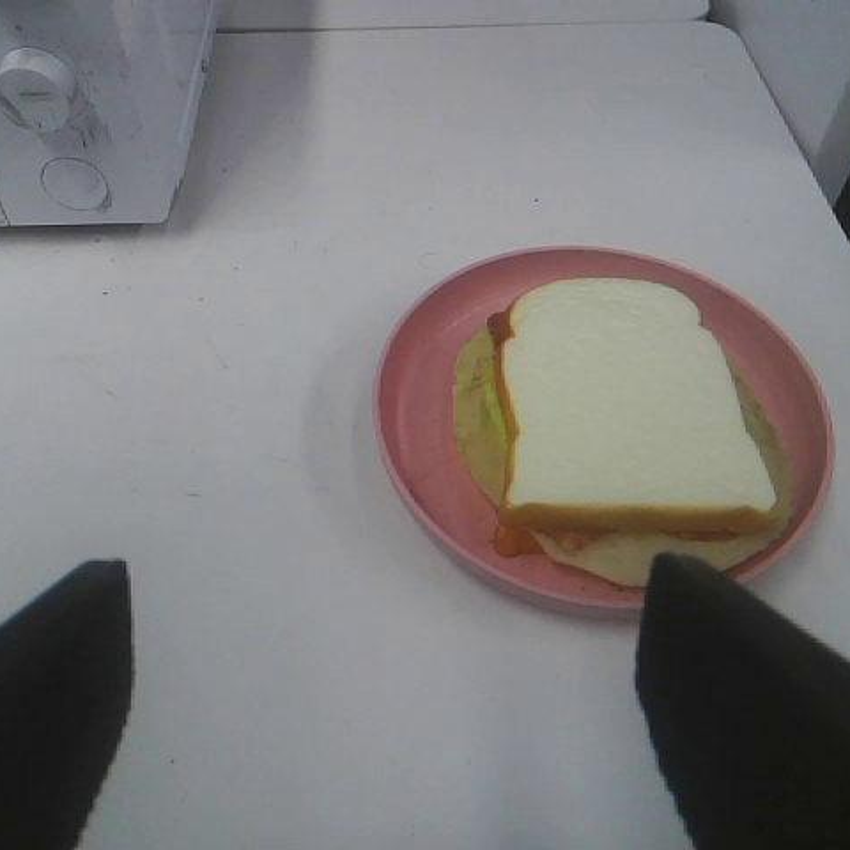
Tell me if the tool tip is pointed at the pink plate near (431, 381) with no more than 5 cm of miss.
No.
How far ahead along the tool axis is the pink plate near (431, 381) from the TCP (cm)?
30.6 cm.
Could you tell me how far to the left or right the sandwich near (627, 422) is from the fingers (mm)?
105 mm to the right.
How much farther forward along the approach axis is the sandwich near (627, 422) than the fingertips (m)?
0.235 m.
